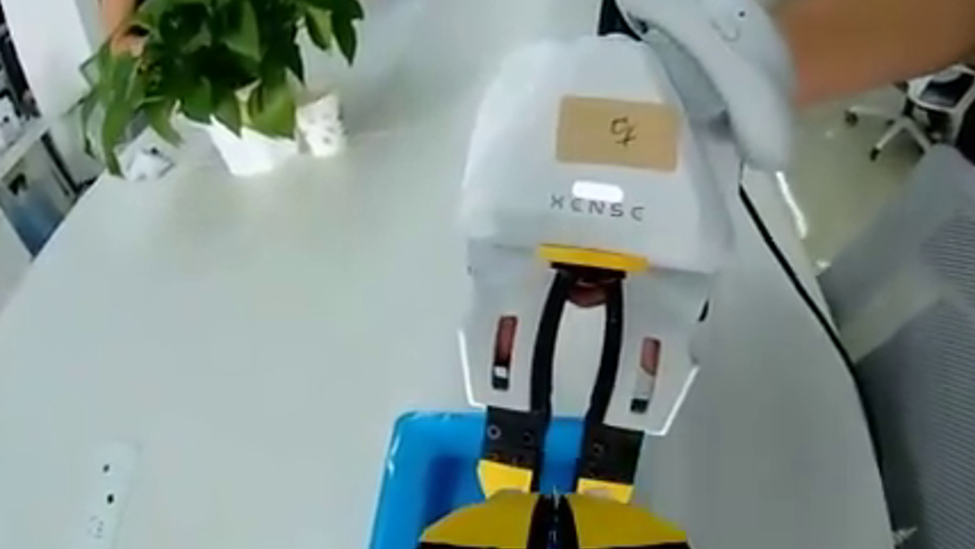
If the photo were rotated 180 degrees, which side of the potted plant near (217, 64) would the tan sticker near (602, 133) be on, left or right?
left
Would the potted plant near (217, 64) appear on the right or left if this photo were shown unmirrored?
left
